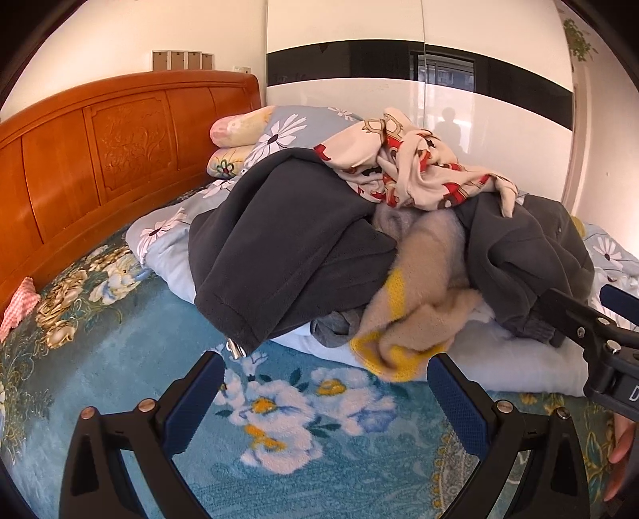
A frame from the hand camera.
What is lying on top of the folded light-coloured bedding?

A pile of clothes

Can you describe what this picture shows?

Robot grippers reach over a bed with a wooden headboard, where dark clothes, a patterned scarf and a fuzzy beige and yellow garment are heaped on folded bedding atop a blue floral cover.

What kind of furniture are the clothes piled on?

A bed

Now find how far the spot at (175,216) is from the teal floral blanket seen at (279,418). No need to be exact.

Straight line: 47 centimetres.

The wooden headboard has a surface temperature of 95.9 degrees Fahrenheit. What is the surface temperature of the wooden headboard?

95.9 degrees Fahrenheit

